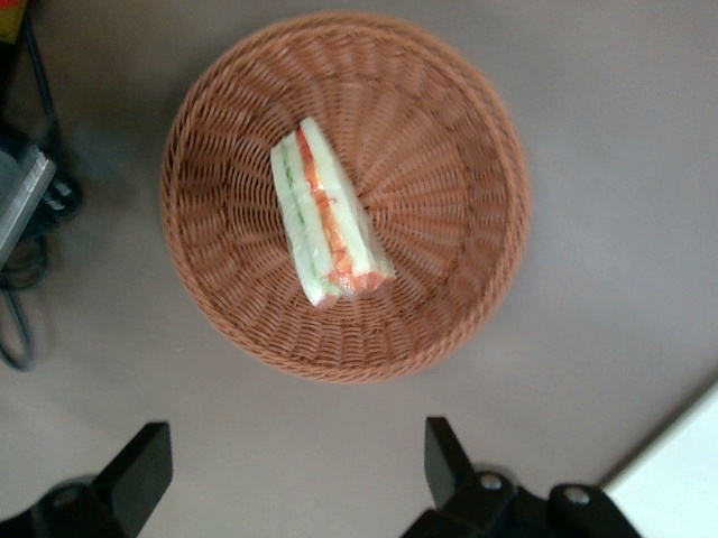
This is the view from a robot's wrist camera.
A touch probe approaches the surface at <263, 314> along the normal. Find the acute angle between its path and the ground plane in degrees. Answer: 32 degrees.
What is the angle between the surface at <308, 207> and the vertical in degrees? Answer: 44 degrees.
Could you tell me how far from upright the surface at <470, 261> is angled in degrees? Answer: 36 degrees.
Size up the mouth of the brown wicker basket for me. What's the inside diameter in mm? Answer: 276 mm.
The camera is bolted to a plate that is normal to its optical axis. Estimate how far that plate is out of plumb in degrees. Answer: 72 degrees.
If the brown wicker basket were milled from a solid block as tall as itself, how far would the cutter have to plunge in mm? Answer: 41 mm.
